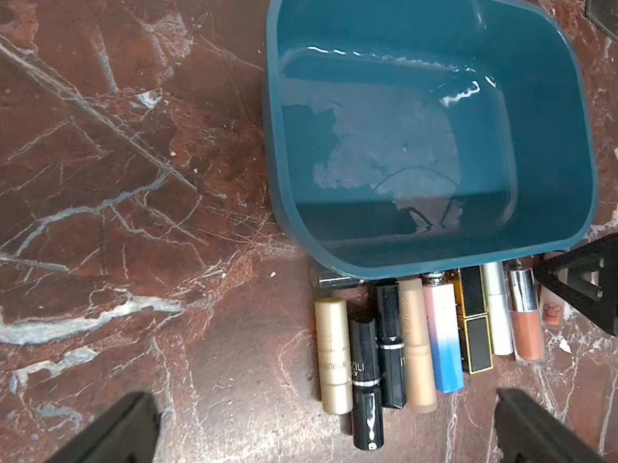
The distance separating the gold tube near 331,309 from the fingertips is 4.9 in.
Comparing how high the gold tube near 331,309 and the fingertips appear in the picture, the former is higher.
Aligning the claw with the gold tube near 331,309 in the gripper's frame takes 0.2 in to the right and 2.5 in down.
